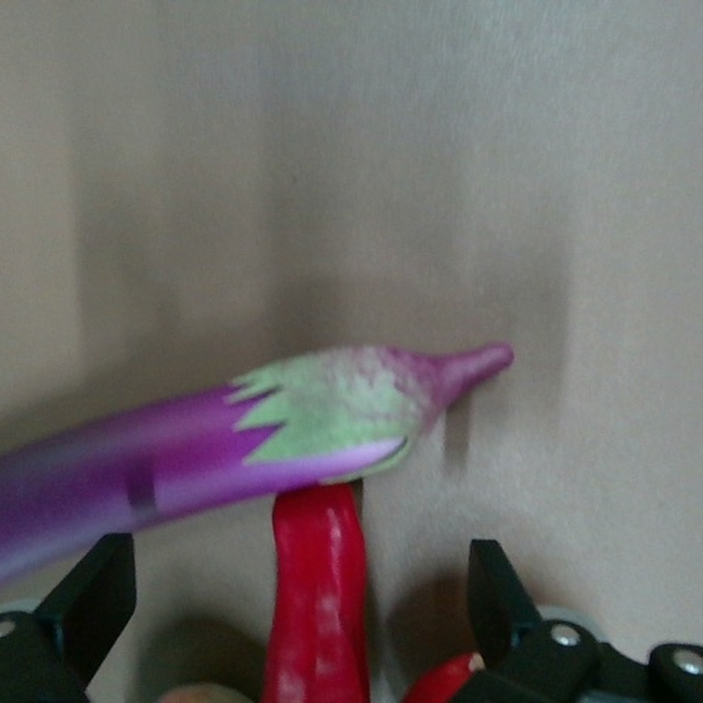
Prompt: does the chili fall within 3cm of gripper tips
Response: Yes

